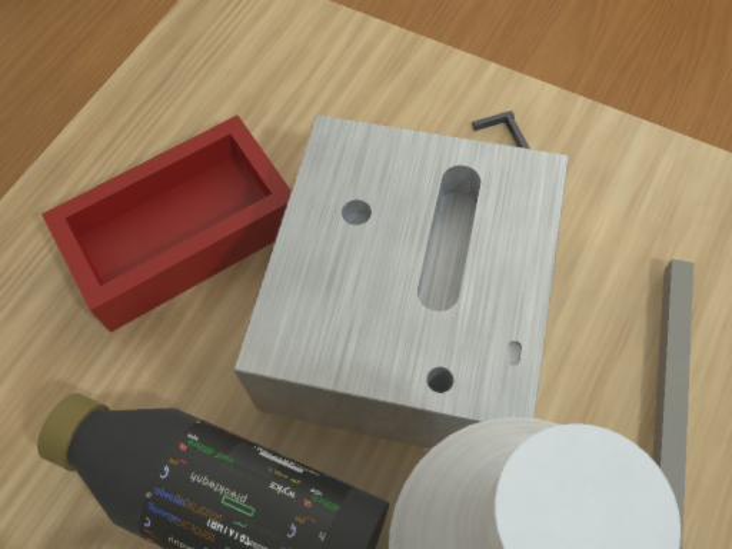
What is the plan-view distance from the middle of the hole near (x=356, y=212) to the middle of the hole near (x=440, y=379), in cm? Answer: 8.3
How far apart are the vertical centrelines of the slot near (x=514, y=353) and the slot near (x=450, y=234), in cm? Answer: 5.8
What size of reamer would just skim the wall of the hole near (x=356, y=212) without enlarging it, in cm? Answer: 1.3
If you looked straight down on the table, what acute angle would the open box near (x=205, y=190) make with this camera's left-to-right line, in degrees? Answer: 32
